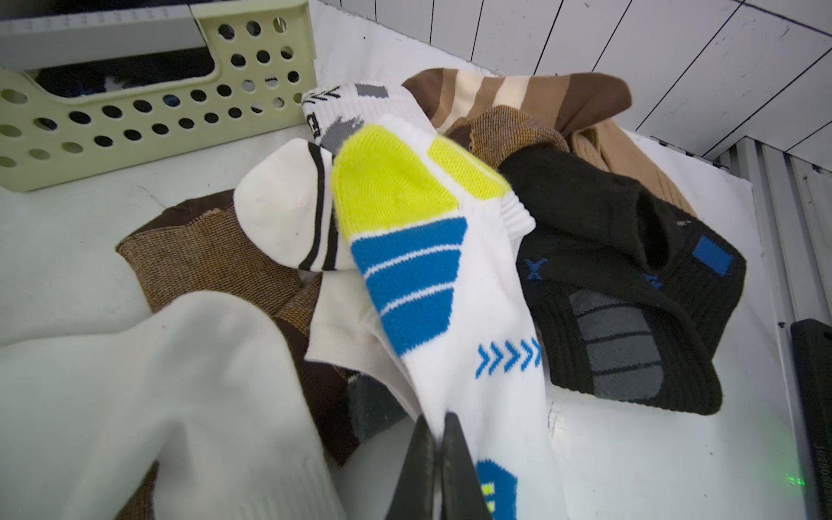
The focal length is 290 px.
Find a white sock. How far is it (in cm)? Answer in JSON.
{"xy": [417, 193], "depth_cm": 11.1}
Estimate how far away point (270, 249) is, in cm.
14.7
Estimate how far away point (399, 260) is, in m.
0.097
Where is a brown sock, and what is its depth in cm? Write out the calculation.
Position in the image: (504, 131)
Edge pixels: (498, 105), (510, 154)
Span in pixels = sqrt((510 - 498)^2 + (154 - 105)^2) = 50 px
Physical span ≈ 2.9 cm
Distance from the camera = focal length * physical span / span in pixels = 290 * 2.9 / 50 = 16.8 cm
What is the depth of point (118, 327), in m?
0.146
